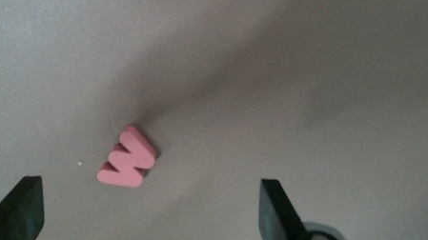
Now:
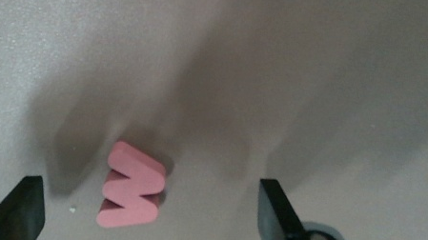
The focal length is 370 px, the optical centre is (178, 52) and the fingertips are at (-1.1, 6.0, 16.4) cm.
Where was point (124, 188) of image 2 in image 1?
[124, 159]
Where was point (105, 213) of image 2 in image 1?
[104, 172]
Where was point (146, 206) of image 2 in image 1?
[135, 175]
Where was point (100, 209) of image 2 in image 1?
[101, 168]
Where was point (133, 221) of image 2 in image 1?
[124, 183]
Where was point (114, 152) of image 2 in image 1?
[124, 133]
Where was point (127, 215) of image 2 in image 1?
[120, 178]
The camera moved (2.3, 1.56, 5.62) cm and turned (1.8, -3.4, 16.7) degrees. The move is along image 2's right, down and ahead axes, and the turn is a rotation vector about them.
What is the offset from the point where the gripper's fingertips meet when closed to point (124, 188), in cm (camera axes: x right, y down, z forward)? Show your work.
Match in image 1: (124, 159)
Lens distortion: small
Without the rotation = (124, 159) rotated by (-1.8, 3.4, -16.7) degrees = (180, 179)
Disparity in x = 180 - 124 = 56 px
Pixels from centre = 180 - 178 = 2 px
Depth = (focal length * move right - pixels from centre * move ahead) / disparity = (370 * 2.3 - 2 * 5.62) / 56 = (851 - 11.24) / 56 = 839.76 / 56 = 15.0 cm
Right of the camera = (x - centre x) * depth / focal length = (124 - 178) * 15.0 / 370 = -2.2 cm
Down from the camera = (y - centre y) * depth / focal length = (188 - 52) * 15.0 / 370 = 5.5 cm
From the fingertips = (right, down, depth) - fingertips = (-2.2, 5.5, 15.0) - (-1.1, 6.0, 16.4) = (-1.1, -0.5, -1.4) cm
Would closing now pinch that exact spot? yes
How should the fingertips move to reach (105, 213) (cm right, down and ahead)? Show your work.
Match in image 1: (104, 172)
Lens distortion: small
Without the rotation = (104, 172) rotated by (-1.8, 3.4, -16.7) degrees = (165, 197)
Disparity in x = 165 - 105 = 60 px
Pixels from centre = 165 - 178 = -13 px
Depth = (focal length * move right - pixels from centre * move ahead) / disparity = (370 * 2.3 - (-13) * 5.62) / 60 = (851 - (-73.06)) / 60 = 924.06 / 60 = 15.4 cm
Right of the camera = (x - centre x) * depth / focal length = (105 - 178) * 15.4 / 370 = -3.0 cm
Down from the camera = (y - centre y) * depth / focal length = (213 - 52) * 15.4 / 370 = 6.7 cm
From the fingertips = (right, down, depth) - fingertips = (-3.0, 6.7, 15.4) - (-1.1, 6.0, 16.4) = (-1.9, 0.7, -1.0) cm
Would closing now pinch that exact spot? maybe
